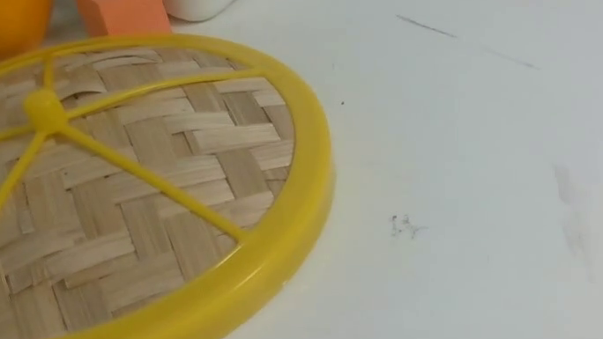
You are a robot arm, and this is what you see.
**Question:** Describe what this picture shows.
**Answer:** A round woven item with a yellow rim and yellow spokes meeting at a knob rests on a scuffed white surface, with parts of orange and white objects behind it.

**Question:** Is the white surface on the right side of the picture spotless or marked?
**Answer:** The white surface is marked with a few dark scuffs and smudges.

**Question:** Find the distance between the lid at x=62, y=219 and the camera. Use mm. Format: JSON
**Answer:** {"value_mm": 304}

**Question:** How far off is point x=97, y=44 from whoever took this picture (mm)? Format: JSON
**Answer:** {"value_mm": 422}

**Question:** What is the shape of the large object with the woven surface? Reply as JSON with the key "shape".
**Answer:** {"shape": "round"}

